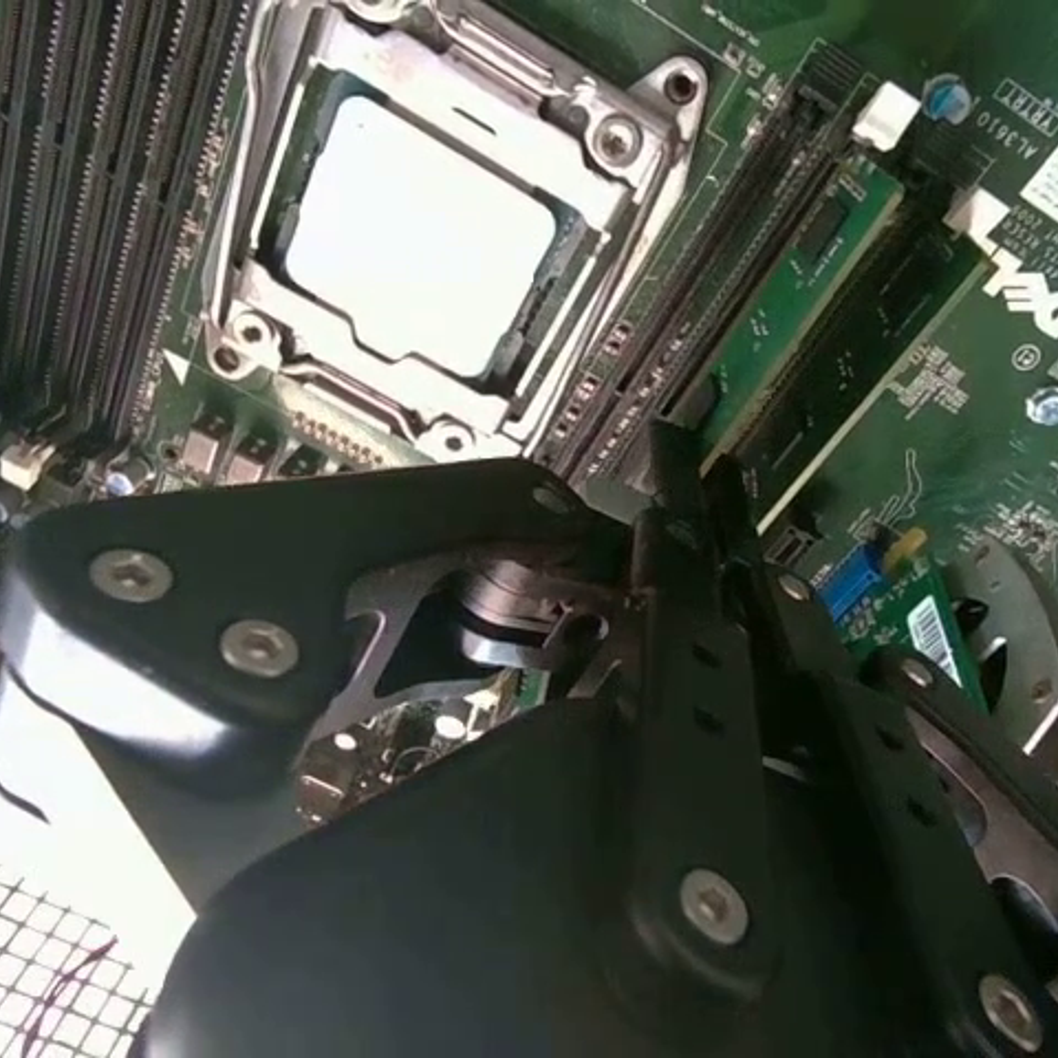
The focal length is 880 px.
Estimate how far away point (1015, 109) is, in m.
0.146
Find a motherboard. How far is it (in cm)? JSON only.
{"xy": [970, 265], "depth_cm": 13.0}
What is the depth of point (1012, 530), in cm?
18.9
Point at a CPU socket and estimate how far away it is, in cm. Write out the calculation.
Pixel: (448, 199)
Edges: (232, 172), (633, 277)
Apparent span = sqrt((633 - 232)^2 + (277 - 172)^2) = 415 px
Real span ≈ 7.8 cm
Depth = focal length * real span / apparent span = 880 * 7.8 / 415 = 16.5 cm
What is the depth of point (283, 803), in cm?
7.5
